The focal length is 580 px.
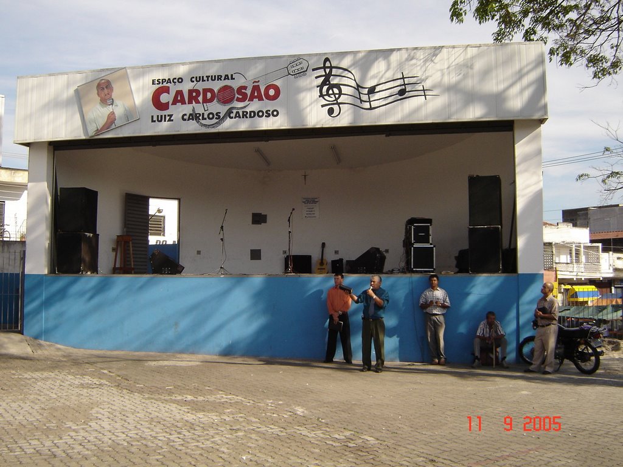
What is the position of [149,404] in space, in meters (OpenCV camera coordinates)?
(-1.90, 2.00, 6.73)

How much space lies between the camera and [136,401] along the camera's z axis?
689cm

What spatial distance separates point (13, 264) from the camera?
1398 centimetres

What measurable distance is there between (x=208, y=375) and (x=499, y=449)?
4882 mm

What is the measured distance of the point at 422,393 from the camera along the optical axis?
25.0ft

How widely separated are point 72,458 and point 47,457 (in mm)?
220

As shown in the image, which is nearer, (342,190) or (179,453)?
(179,453)

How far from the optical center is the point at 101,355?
34.9 ft

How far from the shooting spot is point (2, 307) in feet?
38.4

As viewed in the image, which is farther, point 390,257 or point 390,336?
point 390,257

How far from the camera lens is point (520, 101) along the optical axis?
9859mm

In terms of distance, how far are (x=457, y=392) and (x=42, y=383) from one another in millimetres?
5677

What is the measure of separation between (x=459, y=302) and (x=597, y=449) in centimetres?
510

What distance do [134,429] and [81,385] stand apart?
262cm

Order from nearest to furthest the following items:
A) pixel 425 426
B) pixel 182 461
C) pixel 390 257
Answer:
pixel 182 461
pixel 425 426
pixel 390 257

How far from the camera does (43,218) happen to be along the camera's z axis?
1141 cm

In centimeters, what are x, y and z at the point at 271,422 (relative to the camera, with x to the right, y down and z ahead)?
(-42, 196, 597)

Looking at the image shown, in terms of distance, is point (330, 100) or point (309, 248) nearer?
point (330, 100)

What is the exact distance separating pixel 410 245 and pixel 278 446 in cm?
643

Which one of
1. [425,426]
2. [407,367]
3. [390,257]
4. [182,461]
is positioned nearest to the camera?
[182,461]

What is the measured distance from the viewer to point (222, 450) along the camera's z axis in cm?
500

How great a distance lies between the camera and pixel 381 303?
926 centimetres

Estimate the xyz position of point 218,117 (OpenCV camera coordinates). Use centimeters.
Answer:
(-174, -217, 1070)
